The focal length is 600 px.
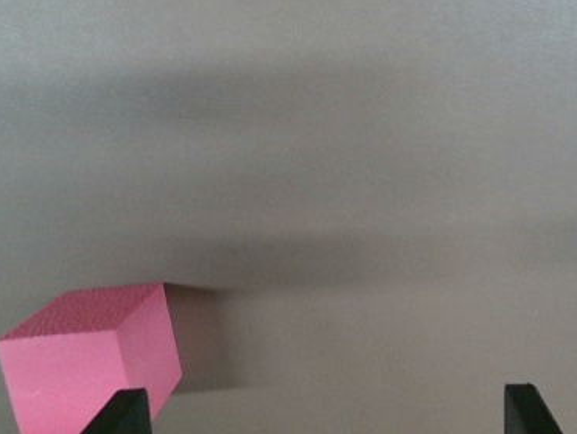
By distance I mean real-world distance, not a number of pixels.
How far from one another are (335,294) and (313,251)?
28 mm

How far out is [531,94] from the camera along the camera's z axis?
0.937ft

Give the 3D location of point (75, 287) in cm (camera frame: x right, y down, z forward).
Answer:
(-11.9, 3.9, 36.3)

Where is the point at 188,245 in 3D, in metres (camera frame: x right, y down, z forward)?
(-0.053, 0.015, 0.342)

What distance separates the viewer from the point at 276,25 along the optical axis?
0.983 ft

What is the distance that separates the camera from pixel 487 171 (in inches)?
11.84

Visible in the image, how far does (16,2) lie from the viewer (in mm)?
321

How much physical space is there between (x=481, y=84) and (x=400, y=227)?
0.086 metres

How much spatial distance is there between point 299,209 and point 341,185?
0.086 feet

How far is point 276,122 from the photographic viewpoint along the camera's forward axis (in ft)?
1.029

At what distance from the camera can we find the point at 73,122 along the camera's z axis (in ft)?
1.096

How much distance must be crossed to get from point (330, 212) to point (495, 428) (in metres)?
0.158

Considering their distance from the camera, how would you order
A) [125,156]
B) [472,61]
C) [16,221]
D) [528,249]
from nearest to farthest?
1. [472,61]
2. [528,249]
3. [125,156]
4. [16,221]

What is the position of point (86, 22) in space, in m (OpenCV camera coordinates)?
(-0.102, -0.100, 0.317)

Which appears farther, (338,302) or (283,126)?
(338,302)

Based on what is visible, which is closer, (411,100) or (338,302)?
(411,100)

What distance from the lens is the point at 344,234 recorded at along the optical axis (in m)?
0.324

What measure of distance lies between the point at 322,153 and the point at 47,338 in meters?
0.159

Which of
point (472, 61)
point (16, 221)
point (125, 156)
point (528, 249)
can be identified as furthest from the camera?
point (16, 221)

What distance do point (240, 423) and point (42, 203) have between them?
0.169 meters

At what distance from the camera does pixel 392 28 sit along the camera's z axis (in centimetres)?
28.9

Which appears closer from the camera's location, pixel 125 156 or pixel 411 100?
pixel 411 100

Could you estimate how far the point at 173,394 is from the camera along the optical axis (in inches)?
14.62
